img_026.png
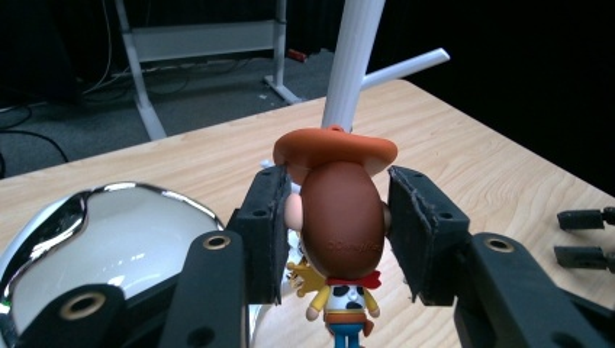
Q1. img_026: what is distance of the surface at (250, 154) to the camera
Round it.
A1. 43 cm.

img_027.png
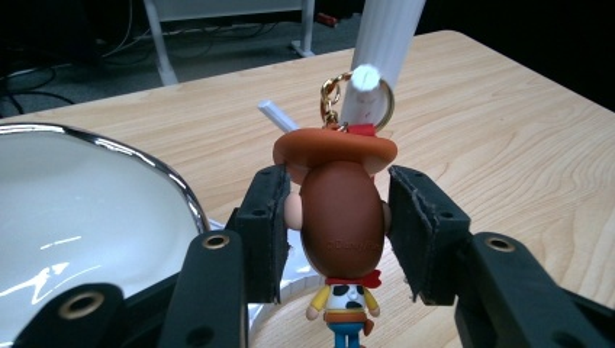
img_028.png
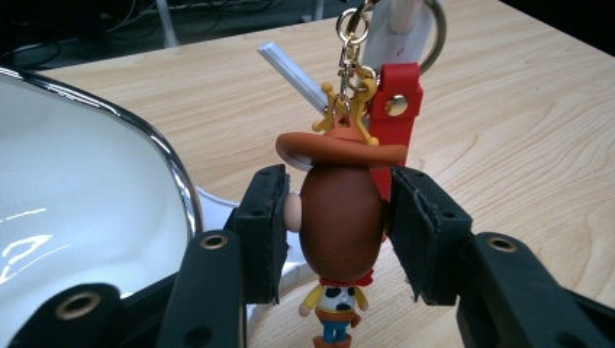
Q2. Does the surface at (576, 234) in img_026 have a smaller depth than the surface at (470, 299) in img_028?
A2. Nope.

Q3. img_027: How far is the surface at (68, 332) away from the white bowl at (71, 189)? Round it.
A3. 15 cm.

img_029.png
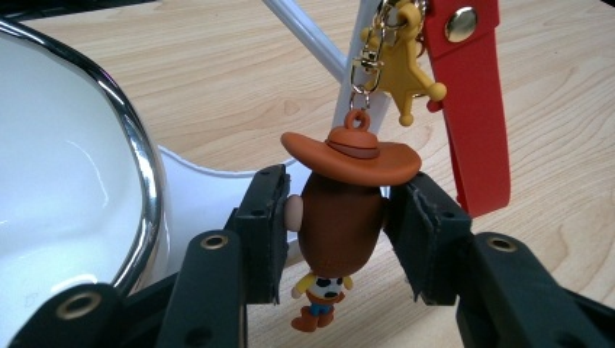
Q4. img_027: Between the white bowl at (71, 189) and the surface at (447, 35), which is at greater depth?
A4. The surface at (447, 35).

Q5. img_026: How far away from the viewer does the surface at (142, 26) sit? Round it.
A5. 143 cm.

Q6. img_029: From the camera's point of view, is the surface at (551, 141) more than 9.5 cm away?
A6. Yep.

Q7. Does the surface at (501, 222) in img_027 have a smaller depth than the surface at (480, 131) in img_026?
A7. Yep.

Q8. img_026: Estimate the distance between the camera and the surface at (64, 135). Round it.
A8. 141 cm.

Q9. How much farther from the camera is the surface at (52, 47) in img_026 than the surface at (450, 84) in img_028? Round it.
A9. 86 cm.

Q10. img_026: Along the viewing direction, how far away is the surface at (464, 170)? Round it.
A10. 45 cm.

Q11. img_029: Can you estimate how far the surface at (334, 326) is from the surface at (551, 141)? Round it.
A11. 20 cm.

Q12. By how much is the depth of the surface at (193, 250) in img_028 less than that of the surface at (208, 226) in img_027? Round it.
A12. 8 cm.

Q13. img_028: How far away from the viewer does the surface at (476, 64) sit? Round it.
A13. 35 cm.

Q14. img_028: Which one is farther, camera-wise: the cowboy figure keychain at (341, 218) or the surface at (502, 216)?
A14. The surface at (502, 216).

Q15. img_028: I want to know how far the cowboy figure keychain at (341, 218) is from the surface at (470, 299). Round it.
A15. 3 cm.

